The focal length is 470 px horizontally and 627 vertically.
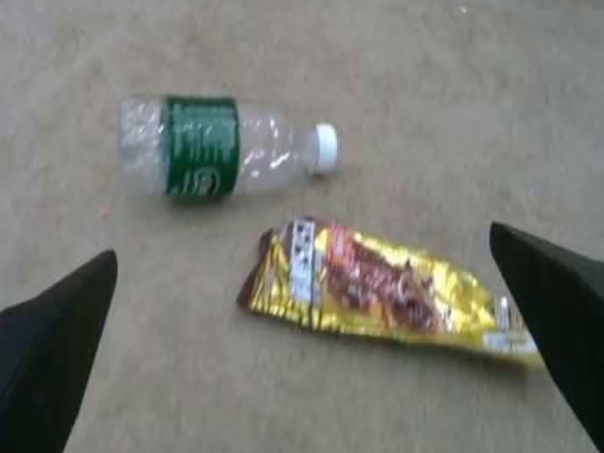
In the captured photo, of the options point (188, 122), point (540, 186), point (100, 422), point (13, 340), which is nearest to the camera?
point (13, 340)

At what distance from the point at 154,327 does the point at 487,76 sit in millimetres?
442

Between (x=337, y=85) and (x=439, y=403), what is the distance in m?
0.296

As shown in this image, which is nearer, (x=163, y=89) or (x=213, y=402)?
(x=213, y=402)

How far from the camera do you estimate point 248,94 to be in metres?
0.485

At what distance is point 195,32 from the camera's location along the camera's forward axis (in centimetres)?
55.5

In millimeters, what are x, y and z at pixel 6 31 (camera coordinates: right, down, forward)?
(-343, -169, 512)

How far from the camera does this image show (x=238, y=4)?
2.006ft

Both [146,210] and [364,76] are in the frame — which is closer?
[146,210]

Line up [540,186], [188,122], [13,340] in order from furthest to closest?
1. [540,186]
2. [188,122]
3. [13,340]

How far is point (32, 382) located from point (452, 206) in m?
0.380

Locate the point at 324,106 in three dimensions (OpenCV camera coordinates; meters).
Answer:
(0.023, -0.094, 0.488)

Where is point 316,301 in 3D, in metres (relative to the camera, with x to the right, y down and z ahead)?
(0.009, 0.038, 0.320)

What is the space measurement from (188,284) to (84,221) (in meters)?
0.098

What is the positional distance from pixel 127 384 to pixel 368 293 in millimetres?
162

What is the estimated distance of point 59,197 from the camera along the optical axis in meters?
0.369

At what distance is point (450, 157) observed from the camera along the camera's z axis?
0.458 m

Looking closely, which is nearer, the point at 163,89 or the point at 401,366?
the point at 401,366

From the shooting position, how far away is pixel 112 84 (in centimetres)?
47.1

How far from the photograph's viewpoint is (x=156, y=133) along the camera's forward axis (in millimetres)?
331

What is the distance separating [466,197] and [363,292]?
152 millimetres

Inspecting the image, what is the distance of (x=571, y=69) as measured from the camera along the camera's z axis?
0.594 m

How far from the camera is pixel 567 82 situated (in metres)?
0.573
